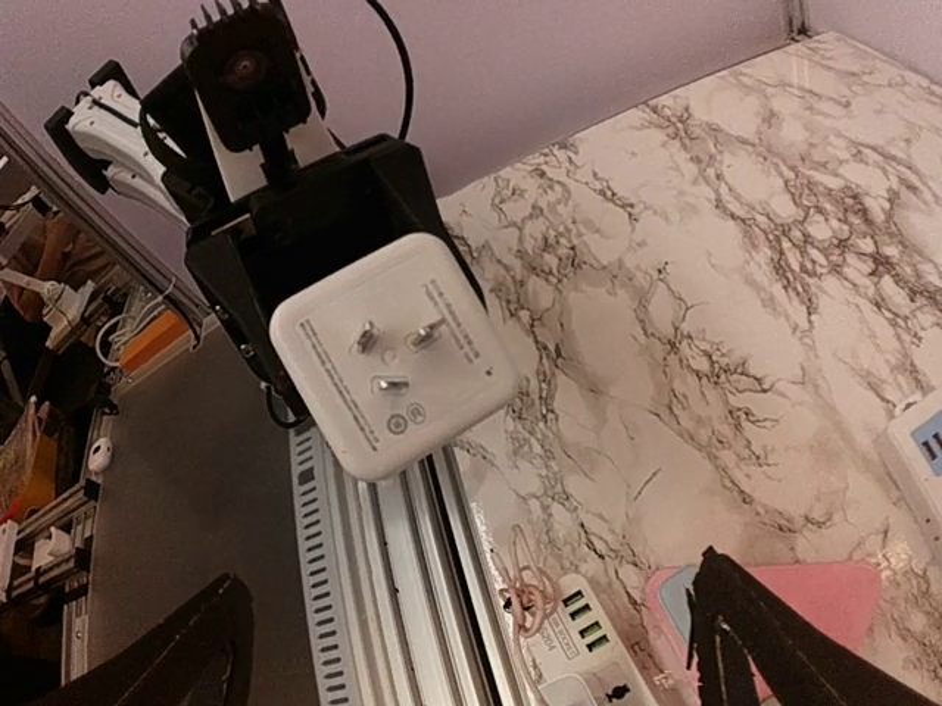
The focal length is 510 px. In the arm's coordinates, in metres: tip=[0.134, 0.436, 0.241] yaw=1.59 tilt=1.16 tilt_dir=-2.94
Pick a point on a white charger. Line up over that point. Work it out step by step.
White charger: at (398, 361)
Where the gripper would land: (606, 652)
Error right in the image ≈ -0.016 m
Error up in the image ≈ 0.064 m
Image right, in the arm's axes = (cos(yaw), sin(yaw)) = (cos(1.59), sin(1.59)) = (-0.019, 1.000)
Image up, in the arm's axes = (-sin(yaw), cos(yaw)) = (-1.000, -0.019)
Move = error right × image right + error up × image up = -0.016 × (-0.019, 1.000) + 0.064 × (-1.000, -0.019) = (-0.064, -0.017) m
New position = tip + move = (0.134, 0.436) + (-0.064, -0.017) = (0.070, 0.419) m
Distance to move = √((-0.064)² + (-0.017)²) = 0.066 m
Lined up before moving (within 0.02 m)? 0.066 ≥ 0.02, so no
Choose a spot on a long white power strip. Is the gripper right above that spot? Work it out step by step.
Long white power strip: at (577, 646)
Where the gripper would land: (606, 652)
Error right in the image ≈ -0.016 m
Error up in the image ≈ 0.006 m
Image right, in the arm's axes = (cos(yaw), sin(yaw)) = (cos(1.59), sin(1.59)) = (-0.019, 1.000)
Image up, in the arm's axes = (-sin(yaw), cos(yaw)) = (-1.000, -0.019)
Move = error right × image right + error up × image up = -0.016 × (-0.019, 1.000) + 0.006 × (-1.000, -0.019) = (-0.006, -0.016) m
New position = tip + move = (0.134, 0.436) + (-0.006, -0.016) = (0.128, 0.420) m
Distance to move = √((-0.006)² + (-0.016)²) = 0.017 m
Lined up (within 0.02 m)? 0.017 < 0.02, so yes
